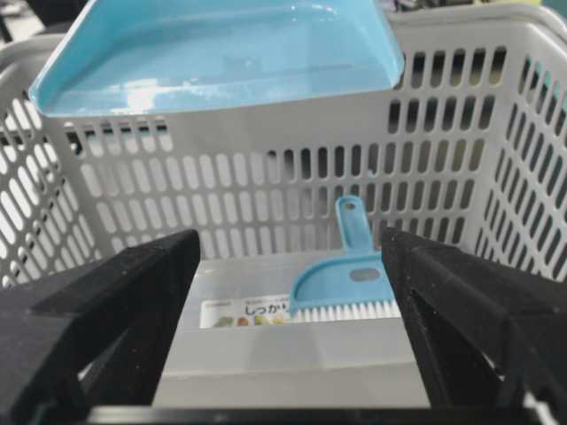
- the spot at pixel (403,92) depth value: 18.0 in.
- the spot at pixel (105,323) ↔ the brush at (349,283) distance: 13.4 in.
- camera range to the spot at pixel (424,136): 18.8 in.
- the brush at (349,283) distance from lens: 16.8 in.
